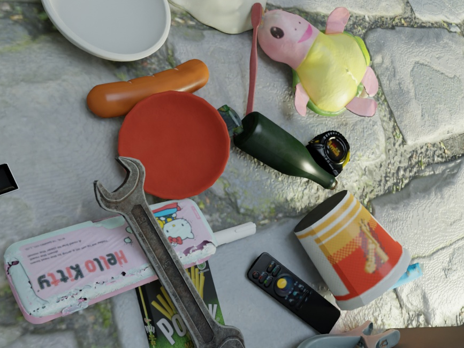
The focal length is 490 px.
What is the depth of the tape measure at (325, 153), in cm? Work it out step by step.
Opposite edges: (309, 140), (341, 172)
Physical size parallel to the image plane ≈ 6.9 cm
Apparent size = √((341 − 309)² + (172 − 140)²) = 45 px
Distance from the camera = focal length × physical size / apparent size = 490 × 6.9 / 45 = 75.1 cm
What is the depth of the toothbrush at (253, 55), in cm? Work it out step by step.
Opposite edges: (258, 2), (252, 111)
Physical size parallel to the image plane ≈ 15.5 cm
Apparent size = √((258 − 252)² + (111 − 2)²) = 109 px
Distance from the camera = focal length × physical size / apparent size = 490 × 15.5 / 109 = 69.7 cm
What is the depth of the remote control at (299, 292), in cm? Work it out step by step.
Opposite edges: (253, 262), (334, 325)
Physical size parallel to the image plane ≈ 13.6 cm
Apparent size = √((334 − 253)² + (325 − 262)²) = 103 px
Distance from the camera = focal length × physical size / apparent size = 490 × 13.6 / 103 = 64.7 cm
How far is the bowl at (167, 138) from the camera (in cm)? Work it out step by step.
Opposite edges: (117, 143), (230, 143)
Physical size parallel to the image plane ≈ 13.0 cm
Apparent size = 230 − 117 = 113 px
Distance from the camera = focal length × physical size / apparent size = 490 × 13.0 / 113 = 56.4 cm
